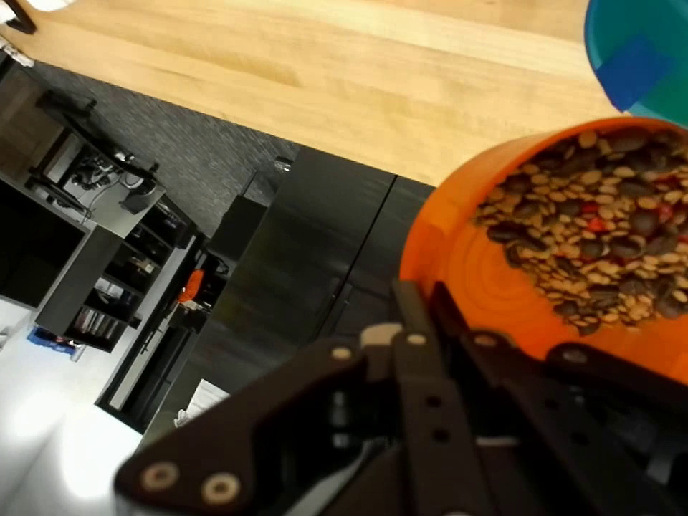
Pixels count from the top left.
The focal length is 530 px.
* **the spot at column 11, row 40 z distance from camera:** 62.5 cm.
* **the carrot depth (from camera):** Not in view.
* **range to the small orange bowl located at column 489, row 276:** 19.4 cm.
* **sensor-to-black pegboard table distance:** No black pegboard table in view.
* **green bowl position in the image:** column 679, row 99
